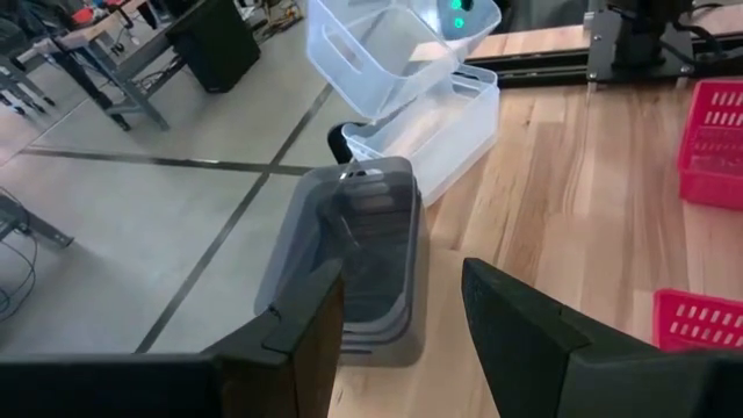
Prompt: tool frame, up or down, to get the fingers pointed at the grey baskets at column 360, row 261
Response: Down

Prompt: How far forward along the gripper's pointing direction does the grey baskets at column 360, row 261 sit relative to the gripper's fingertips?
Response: 13.3 inches

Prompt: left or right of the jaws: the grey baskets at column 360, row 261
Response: Left

